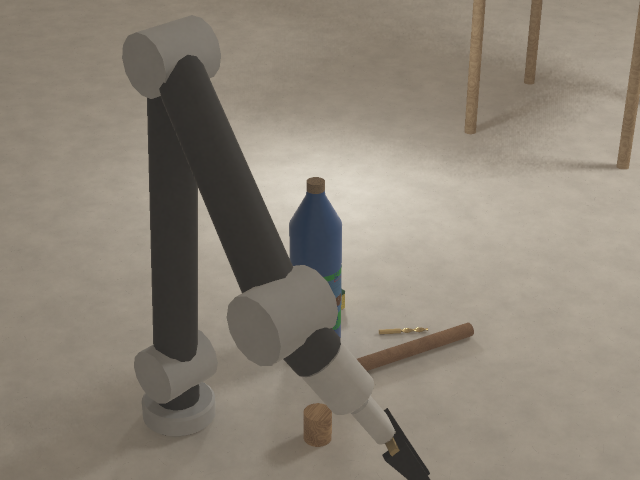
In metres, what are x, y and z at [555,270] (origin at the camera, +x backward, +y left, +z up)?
(-2.233, -0.455, -0.059)

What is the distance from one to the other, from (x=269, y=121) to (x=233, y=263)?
1536 mm

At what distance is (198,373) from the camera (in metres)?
1.768

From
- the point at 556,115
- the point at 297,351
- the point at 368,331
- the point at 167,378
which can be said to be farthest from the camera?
the point at 556,115

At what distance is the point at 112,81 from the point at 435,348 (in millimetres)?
1460

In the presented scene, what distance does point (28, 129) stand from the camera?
281.4 centimetres

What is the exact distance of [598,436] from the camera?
5.884 ft

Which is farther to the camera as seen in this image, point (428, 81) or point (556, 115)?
point (428, 81)

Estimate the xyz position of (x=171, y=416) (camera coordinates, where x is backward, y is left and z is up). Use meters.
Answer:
(-1.778, 0.229, -0.272)

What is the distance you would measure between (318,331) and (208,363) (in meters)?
0.492

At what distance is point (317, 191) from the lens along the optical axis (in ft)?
6.112

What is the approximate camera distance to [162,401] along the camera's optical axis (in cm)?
176.4

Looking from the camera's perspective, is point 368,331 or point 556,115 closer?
point 368,331

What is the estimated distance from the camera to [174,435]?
1785mm

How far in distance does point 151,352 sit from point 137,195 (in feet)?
2.692

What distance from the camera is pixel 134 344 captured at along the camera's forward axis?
2010 mm

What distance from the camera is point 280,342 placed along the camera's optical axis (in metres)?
1.281

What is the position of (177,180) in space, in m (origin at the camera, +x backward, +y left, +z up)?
(-1.580, 0.195, 0.081)

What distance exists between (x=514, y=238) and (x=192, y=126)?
3.535ft

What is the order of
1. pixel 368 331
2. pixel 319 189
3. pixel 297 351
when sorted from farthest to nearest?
1. pixel 368 331
2. pixel 319 189
3. pixel 297 351

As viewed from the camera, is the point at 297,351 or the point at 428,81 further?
the point at 428,81

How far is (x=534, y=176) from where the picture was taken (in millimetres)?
2593

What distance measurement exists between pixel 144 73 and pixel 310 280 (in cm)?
37.6
